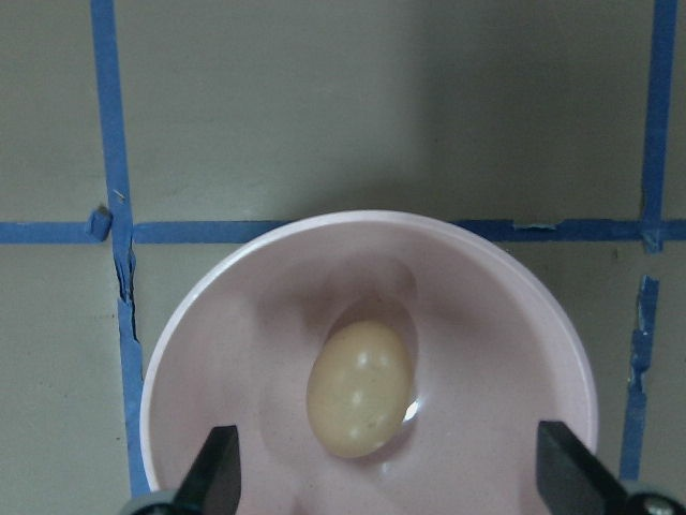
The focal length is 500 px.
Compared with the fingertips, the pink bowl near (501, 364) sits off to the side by 2.0 in to the right.
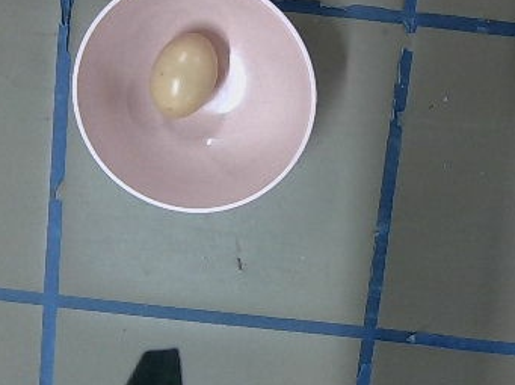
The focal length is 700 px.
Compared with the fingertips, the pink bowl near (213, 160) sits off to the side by 3.9 in to the left.
